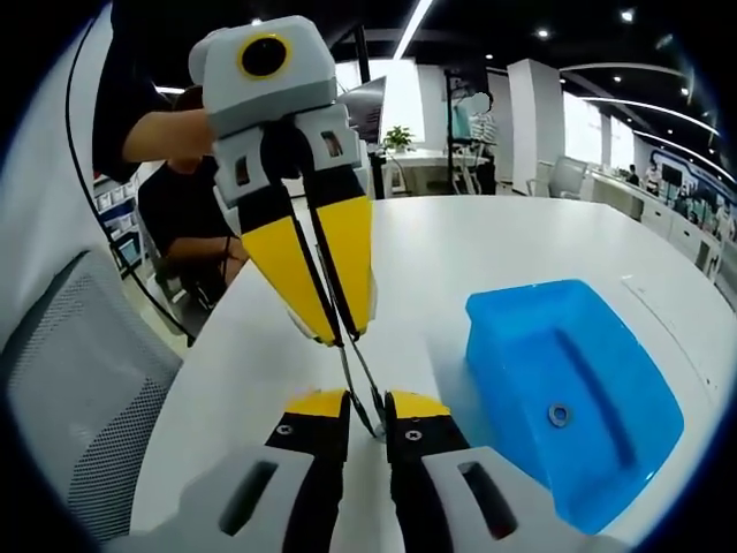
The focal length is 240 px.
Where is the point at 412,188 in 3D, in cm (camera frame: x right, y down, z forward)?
(54.6, -118.0, 290.1)

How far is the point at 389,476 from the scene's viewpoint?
0.105 metres

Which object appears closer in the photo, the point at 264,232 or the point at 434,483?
the point at 434,483

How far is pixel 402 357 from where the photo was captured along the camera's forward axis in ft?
0.601

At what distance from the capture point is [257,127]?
4.29 inches

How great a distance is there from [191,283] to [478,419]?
962 millimetres

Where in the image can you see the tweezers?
(374, 399)

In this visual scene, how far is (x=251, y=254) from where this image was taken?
0.253 feet

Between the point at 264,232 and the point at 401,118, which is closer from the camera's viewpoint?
the point at 264,232

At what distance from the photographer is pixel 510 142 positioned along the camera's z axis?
3483mm

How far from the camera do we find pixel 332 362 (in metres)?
0.186

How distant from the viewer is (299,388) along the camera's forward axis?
0.165 m

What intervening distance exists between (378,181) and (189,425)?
867 mm

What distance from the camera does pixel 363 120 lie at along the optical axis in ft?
2.110

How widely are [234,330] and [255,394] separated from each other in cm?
9.3

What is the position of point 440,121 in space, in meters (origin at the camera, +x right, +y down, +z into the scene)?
(1.240, -2.806, 3.474)

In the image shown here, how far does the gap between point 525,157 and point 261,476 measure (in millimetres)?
4511

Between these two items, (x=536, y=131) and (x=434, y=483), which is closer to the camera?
(x=434, y=483)
